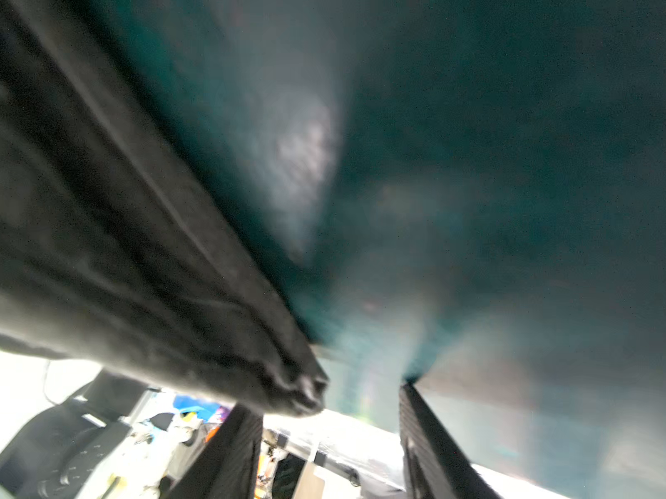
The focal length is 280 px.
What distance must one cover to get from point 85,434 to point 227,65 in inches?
16.90

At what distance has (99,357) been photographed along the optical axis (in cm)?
6.3

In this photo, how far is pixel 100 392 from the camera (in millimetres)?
325

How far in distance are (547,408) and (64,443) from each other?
16.78 inches

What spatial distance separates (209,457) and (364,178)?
0.217ft

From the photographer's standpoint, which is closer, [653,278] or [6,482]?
[653,278]

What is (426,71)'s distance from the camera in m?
0.028

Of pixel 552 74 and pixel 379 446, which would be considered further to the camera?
pixel 379 446

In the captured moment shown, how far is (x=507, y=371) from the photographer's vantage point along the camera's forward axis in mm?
67

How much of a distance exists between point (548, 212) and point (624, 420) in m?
0.062

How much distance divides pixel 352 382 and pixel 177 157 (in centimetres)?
10.5

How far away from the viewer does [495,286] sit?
0.047 metres

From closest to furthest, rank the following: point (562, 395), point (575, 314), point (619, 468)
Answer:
point (575, 314)
point (562, 395)
point (619, 468)

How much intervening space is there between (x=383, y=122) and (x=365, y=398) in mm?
128

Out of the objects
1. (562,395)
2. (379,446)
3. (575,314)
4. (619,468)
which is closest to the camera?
(575,314)

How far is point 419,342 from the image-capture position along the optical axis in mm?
73

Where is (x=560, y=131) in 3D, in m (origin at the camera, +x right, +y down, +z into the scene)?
(0.022, -0.011, 0.028)

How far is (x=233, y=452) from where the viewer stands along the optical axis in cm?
6.8

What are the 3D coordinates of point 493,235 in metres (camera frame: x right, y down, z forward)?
(0.022, -0.002, 0.040)

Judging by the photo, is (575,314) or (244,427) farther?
(244,427)

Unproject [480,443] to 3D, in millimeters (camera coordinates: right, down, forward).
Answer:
(60, 74, 120)

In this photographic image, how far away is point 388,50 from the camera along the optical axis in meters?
0.028

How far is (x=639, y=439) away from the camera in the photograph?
0.069 m
